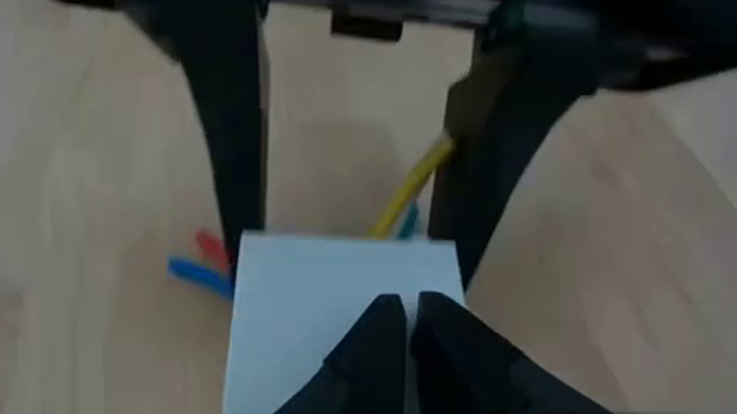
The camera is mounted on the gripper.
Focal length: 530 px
Q1. Calculate the distance from the lid @ (x=319, y=311) to the spot at pixel (x=338, y=271).
A1. The straight-line distance between the lid @ (x=319, y=311) and the spot at pixel (x=338, y=271) is 1.0 centimeters.

Q2. Looking at this photo, is the spot at pixel (x=625, y=125) or the lid @ (x=319, y=311) farther from where the picture was taken?
A2. In this photo, of the spot at pixel (x=625, y=125) and the lid @ (x=319, y=311), the more distant one is the spot at pixel (x=625, y=125).

Q3. How far is the spot at pixel (x=627, y=35) from me, looking through this camera?
A3. The z-distance from the camera to the spot at pixel (x=627, y=35) is 11.7 centimeters.

Q4. Determine whether the spot at pixel (x=657, y=294) is positioned at a distance of less than 30 centimeters from the camera.
A4. Yes

